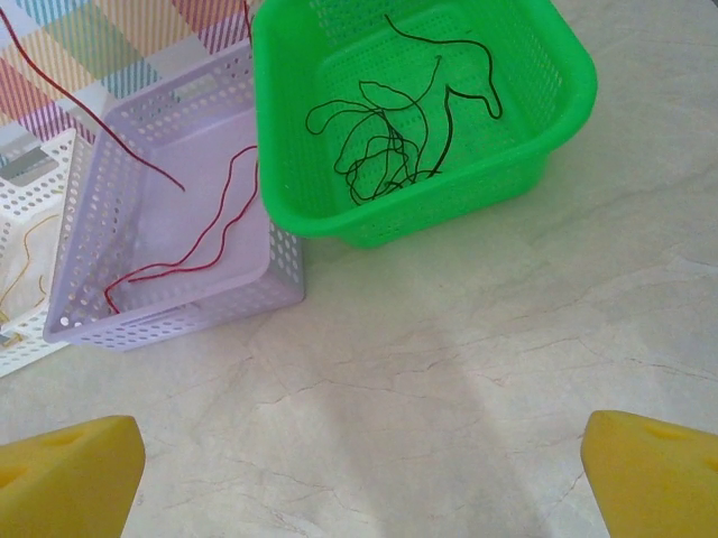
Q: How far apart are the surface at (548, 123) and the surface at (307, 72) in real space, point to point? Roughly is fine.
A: Estimated: 315 millimetres.
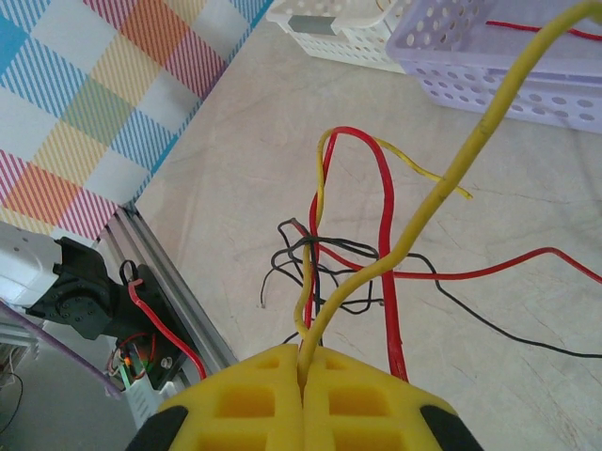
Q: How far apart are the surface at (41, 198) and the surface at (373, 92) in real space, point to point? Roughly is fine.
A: Estimated: 583 millimetres.
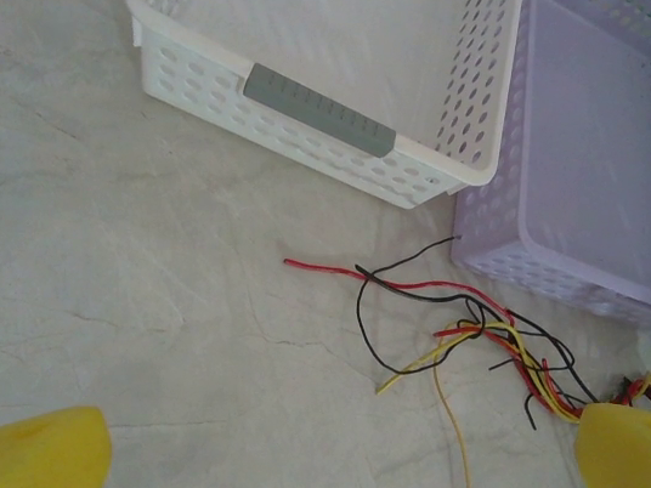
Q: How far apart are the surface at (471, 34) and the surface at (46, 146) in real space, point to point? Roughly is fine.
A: Estimated: 300 millimetres.
